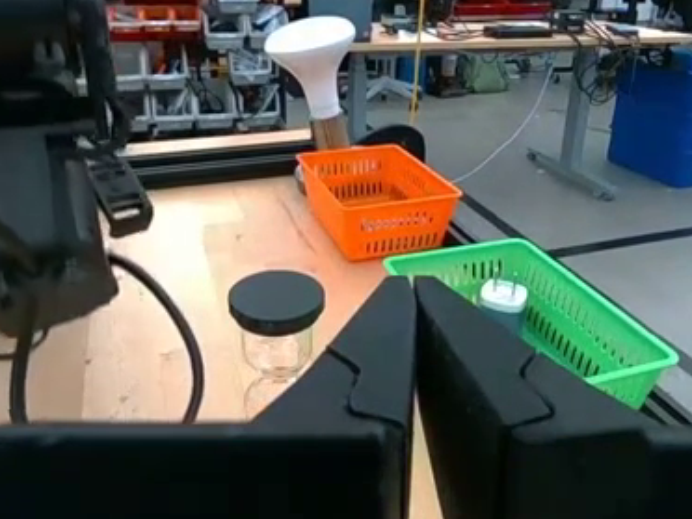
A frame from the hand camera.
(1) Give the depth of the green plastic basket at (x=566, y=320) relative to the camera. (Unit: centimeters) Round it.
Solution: Approx. 40 centimetres
